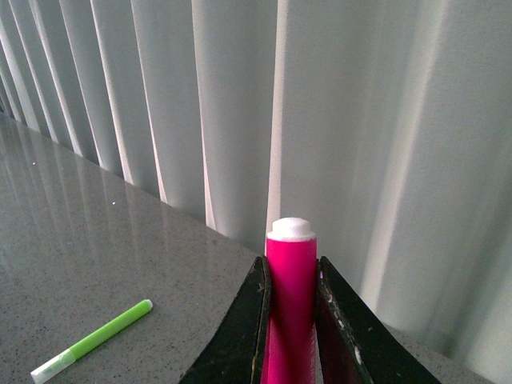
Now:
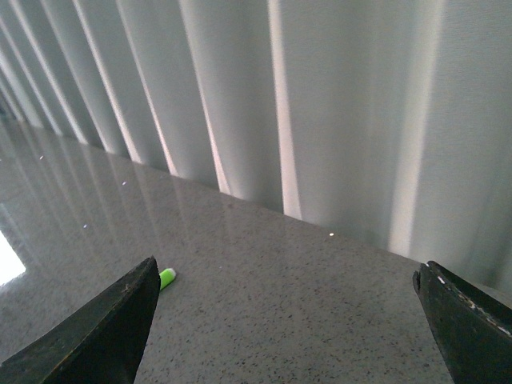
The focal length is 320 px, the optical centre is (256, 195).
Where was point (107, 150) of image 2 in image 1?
[101, 166]
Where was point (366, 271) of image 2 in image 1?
hidden
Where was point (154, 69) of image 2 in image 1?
[161, 103]
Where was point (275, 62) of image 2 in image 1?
[274, 122]
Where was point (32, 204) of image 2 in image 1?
[18, 212]
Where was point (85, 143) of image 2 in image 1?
[80, 155]
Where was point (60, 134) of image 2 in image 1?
[56, 142]
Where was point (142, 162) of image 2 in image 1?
[134, 183]
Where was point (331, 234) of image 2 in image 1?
hidden
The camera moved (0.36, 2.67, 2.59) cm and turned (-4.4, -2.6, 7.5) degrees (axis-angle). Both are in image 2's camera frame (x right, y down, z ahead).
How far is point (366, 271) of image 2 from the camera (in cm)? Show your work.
In image 1: hidden, so can't triangulate
Depth by eye ≈ 37.0 cm
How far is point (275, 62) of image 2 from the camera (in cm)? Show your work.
In image 1: (274, 122)
Lens distortion: small
With the camera's turn undone = (274, 122) rotated by (4.4, 2.6, -7.5) degrees = (278, 93)
Parallax in y = 93 - 62 = 31 px
Pixels from centre = 93 - 195 = -102 px
Depth = (focal length · move down - pixels from centre · move ahead) / parallax = (320 · 2.67 - (-102) · 2.59) / 31 = (854.4 - (-264.18)) / 31 = 1118.58 / 31 = 36.1 cm
